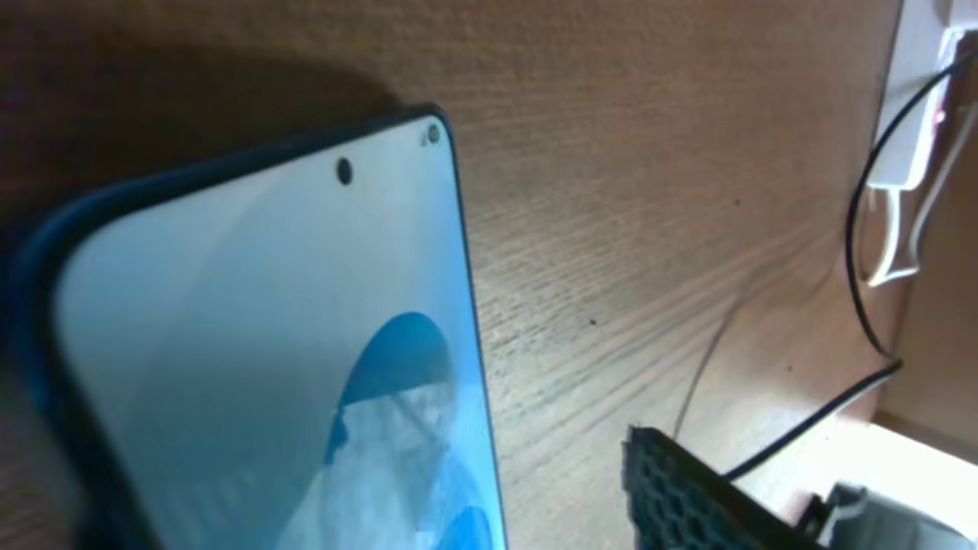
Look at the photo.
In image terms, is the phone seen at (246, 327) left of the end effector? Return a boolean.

true

